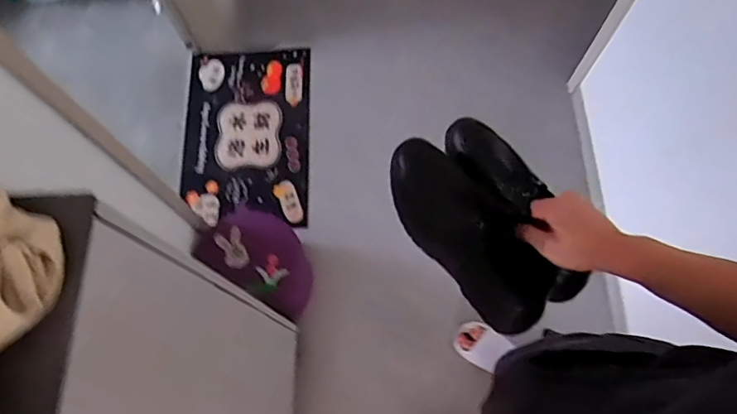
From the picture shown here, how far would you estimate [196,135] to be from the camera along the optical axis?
186.6 centimetres

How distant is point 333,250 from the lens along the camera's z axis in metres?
1.660

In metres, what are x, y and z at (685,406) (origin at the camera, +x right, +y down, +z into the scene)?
(0.337, 0.213, 0.557)

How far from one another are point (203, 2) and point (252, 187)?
657 mm

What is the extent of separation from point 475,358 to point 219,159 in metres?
1.054

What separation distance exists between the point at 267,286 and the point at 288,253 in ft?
0.453

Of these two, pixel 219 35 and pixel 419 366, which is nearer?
pixel 419 366

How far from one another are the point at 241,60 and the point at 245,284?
913mm

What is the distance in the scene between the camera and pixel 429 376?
5.547 ft

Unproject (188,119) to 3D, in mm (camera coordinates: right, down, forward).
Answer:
(-643, -312, 1867)

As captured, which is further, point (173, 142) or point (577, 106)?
point (577, 106)

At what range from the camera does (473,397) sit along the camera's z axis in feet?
5.555

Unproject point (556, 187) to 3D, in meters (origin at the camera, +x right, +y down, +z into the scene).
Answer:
(0.864, -0.089, 2.398)

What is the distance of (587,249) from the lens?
22.38 inches

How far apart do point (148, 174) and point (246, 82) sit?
84.3cm

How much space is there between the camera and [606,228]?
0.576 m

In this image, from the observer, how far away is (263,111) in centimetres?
181.3

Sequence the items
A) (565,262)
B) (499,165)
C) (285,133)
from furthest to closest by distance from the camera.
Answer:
(285,133) > (499,165) > (565,262)

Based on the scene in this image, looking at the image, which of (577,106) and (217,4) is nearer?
(217,4)

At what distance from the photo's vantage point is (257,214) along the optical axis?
141.4 cm

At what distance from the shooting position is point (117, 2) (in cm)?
213.8

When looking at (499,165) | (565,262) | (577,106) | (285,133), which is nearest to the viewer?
(565,262)

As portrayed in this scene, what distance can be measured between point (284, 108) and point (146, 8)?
87.9 cm
